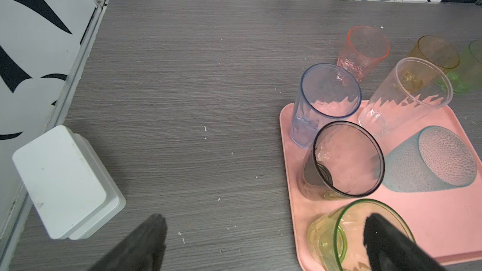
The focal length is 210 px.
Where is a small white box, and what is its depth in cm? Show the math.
Position in the image: (77, 198)
Edges: (38, 137), (95, 231)
Size in pixels = √((95 - 38)² + (231 - 137)²) = 110 px
Real size ≈ 14.8 cm
Depth = focal length × real size / size in pixels = 210 × 14.8 / 110 = 28.3 cm
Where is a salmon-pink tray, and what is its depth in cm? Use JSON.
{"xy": [461, 222], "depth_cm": 35.1}
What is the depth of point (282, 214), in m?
0.33
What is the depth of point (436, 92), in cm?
32.4
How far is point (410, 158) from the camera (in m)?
0.29
